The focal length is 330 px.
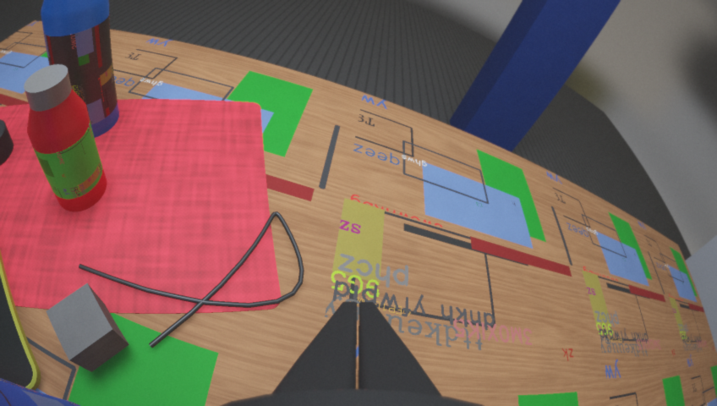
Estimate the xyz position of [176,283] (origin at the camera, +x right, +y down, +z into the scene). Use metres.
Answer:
(-0.113, 0.050, 0.178)

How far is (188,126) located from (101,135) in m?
0.08

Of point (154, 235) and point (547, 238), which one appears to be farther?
point (547, 238)

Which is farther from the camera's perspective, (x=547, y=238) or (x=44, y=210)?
(x=547, y=238)

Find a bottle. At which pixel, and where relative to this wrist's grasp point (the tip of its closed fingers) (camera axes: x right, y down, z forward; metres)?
[63, 139], offset (-0.172, -0.083, -0.001)

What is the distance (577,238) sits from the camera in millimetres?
361

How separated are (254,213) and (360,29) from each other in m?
2.54

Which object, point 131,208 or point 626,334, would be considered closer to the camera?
point 131,208

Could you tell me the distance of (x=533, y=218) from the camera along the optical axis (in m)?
0.35

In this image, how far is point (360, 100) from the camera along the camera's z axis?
378 millimetres

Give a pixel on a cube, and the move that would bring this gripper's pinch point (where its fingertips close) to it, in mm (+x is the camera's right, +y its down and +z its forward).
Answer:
(86,329), offset (-135, 17, -21)

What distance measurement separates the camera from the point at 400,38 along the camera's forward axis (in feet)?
8.25

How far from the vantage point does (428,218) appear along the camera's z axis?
28.9cm

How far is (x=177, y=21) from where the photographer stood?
1645mm

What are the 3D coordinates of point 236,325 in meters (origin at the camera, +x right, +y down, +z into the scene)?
(-0.073, 0.073, 0.178)

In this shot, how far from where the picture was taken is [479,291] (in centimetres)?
25.6

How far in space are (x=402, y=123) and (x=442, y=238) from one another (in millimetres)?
158

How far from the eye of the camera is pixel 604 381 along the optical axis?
0.23 m

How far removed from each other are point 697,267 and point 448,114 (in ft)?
5.41
